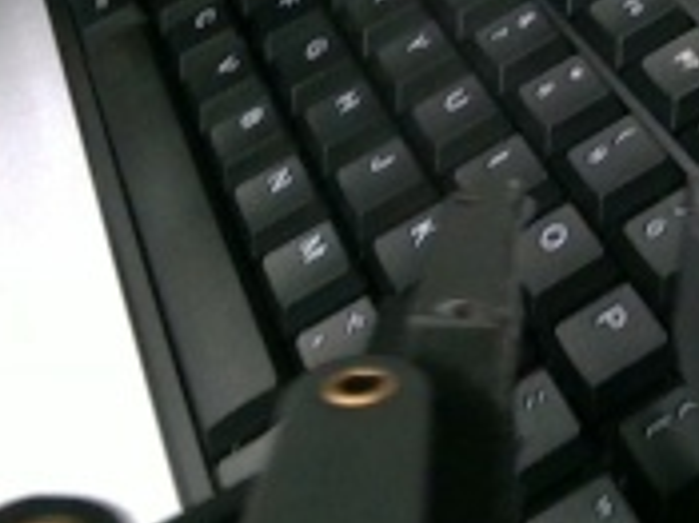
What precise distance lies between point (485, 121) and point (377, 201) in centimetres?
2.6

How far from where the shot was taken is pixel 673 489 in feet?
0.39

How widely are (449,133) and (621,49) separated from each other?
3.7 centimetres

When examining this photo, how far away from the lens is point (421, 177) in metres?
0.16

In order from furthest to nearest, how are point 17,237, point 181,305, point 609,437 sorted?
1. point 17,237
2. point 181,305
3. point 609,437

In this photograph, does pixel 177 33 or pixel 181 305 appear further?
pixel 177 33

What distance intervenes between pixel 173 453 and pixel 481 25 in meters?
0.10

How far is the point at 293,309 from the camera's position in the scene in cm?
15.9

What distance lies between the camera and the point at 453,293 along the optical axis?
7.8cm

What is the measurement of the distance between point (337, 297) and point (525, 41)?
0.06 m

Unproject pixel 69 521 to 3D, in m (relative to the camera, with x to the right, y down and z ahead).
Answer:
(-0.019, 0.018, 0.067)

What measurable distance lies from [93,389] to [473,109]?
95mm

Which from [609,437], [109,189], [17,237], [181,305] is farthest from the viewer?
[17,237]

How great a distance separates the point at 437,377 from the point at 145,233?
122mm

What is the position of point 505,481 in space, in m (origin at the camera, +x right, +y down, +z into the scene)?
(0.014, 0.019, 0.077)

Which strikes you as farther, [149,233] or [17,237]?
[17,237]

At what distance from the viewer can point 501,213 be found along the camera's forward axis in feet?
0.31

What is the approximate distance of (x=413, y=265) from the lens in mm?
153

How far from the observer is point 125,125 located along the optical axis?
0.20 m

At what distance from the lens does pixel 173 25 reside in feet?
0.70

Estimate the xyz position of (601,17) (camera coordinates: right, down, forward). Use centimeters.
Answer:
(5.0, -4.8, 16.4)

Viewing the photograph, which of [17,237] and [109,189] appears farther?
[17,237]

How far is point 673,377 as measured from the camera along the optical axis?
0.13 m
